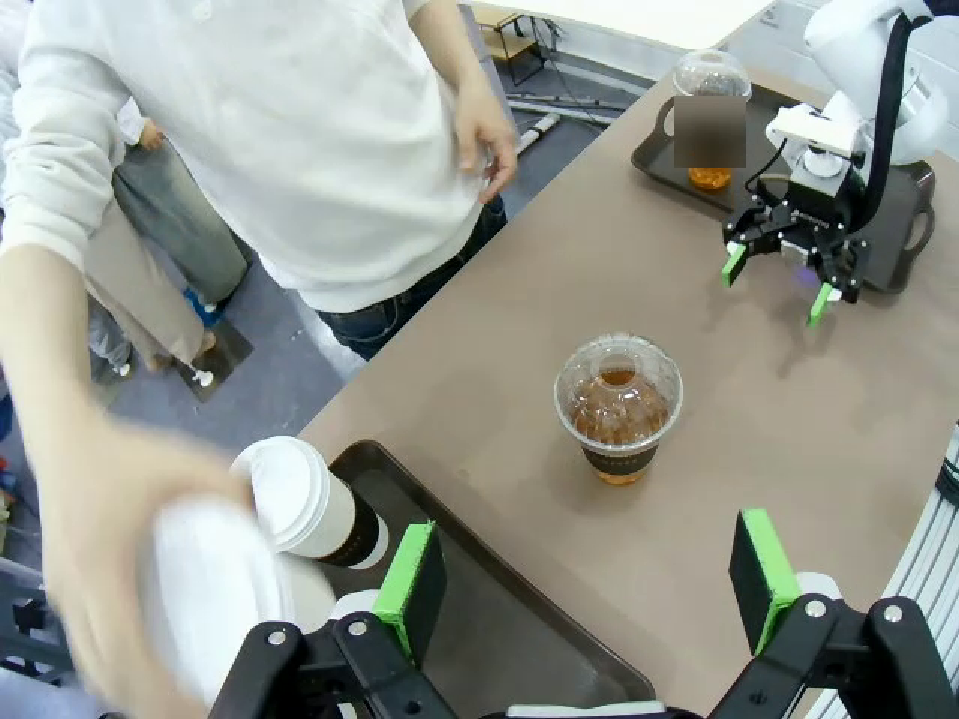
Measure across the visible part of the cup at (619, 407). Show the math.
Physical span ≈ 8.8 cm
Opposite edges: (561, 373), (665, 433)
Apparent span = √((665 − 561)² + (433 − 373)²) = 120 px
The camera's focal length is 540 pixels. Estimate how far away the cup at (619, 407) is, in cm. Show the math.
Depth = focal length × physical span ÷ apparent span = 540 × 8.8 ÷ 120 = 39.6 cm
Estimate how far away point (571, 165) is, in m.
0.713
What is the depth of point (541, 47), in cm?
238.2
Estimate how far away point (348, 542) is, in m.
0.439
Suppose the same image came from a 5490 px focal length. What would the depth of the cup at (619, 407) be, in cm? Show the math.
Depth = focal length × physical span ÷ apparent span = 5490 × 8.8 ÷ 120 = 402.6 cm
